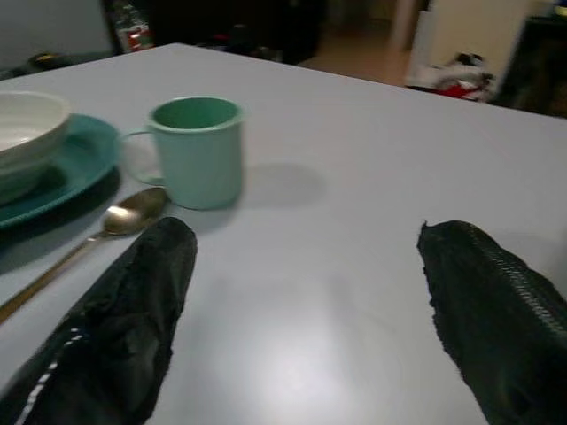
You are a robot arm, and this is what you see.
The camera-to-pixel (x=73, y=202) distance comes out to 33.2 cm.
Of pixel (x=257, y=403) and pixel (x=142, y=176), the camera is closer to pixel (x=257, y=403).
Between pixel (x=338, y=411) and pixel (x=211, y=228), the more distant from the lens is pixel (x=211, y=228).
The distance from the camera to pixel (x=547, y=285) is 6.6 cm.
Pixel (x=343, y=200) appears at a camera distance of 34.4 cm.
